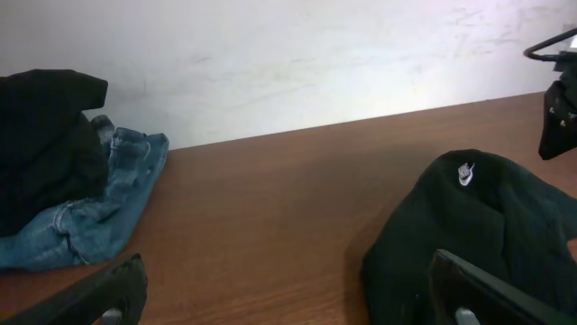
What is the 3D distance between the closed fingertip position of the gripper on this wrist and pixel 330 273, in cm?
22.9

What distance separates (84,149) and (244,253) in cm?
23.4

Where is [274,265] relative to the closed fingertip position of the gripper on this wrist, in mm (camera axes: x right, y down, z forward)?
(-15, 78, 225)

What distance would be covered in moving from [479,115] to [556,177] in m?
0.249

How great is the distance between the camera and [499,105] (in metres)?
0.669

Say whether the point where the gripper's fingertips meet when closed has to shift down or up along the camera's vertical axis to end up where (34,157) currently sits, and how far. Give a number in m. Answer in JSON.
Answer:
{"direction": "up", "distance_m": 0.040}

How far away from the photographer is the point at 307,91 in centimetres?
60.7

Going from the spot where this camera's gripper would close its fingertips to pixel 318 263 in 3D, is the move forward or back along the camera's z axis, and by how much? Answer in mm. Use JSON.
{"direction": "forward", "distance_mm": 223}

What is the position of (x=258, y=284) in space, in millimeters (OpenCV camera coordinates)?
(-32, 124, 299)

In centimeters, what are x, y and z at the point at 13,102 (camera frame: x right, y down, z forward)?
(-30.6, -6.8, 32.2)

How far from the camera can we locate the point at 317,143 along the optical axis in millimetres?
577

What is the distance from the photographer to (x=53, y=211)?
0.328 m

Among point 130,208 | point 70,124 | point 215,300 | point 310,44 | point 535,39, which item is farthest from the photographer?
point 535,39

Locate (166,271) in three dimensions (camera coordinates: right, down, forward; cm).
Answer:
(-13.8, 12.0, 32.5)

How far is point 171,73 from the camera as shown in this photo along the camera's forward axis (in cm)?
54.3

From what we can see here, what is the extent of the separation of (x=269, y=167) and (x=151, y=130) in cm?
26.4

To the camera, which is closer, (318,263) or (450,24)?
(318,263)

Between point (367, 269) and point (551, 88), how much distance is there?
0.908 feet

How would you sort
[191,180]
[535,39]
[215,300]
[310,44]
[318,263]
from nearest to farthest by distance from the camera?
[215,300] → [318,263] → [191,180] → [310,44] → [535,39]

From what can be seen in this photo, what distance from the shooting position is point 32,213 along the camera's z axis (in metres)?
0.340

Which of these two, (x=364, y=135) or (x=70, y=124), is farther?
(x=364, y=135)

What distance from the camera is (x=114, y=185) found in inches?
15.62

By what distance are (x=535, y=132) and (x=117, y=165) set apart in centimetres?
72.5

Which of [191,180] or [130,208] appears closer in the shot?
[130,208]

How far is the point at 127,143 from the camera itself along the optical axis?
46.1 cm

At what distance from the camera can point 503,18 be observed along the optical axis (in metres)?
0.614

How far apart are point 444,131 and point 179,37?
52.9 cm
